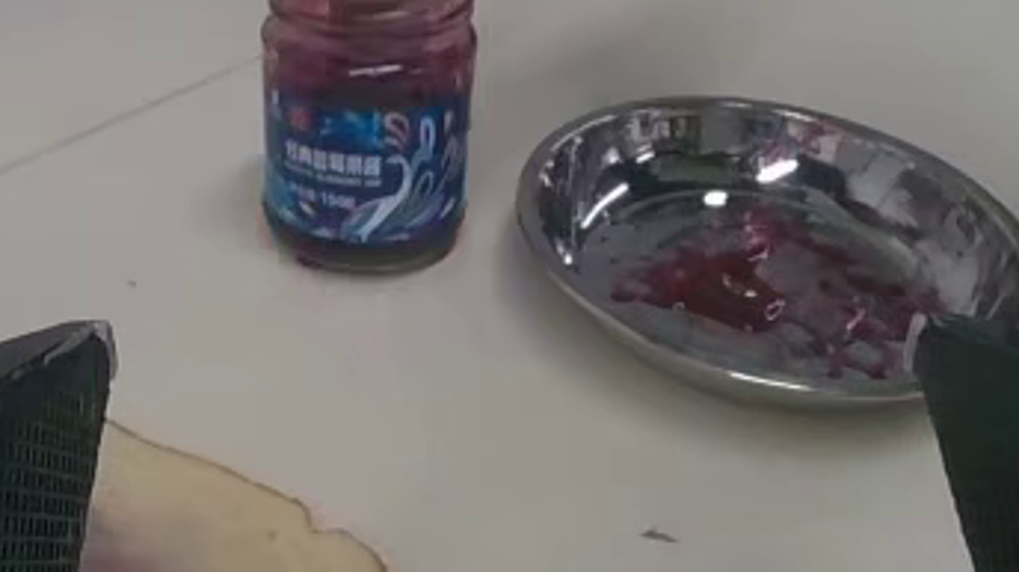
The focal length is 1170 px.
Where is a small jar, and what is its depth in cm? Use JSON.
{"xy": [365, 69], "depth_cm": 29.2}
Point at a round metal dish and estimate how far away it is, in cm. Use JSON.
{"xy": [759, 247], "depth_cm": 33.9}
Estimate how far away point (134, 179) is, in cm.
35.6
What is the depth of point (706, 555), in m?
0.252
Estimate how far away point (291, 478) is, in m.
0.262
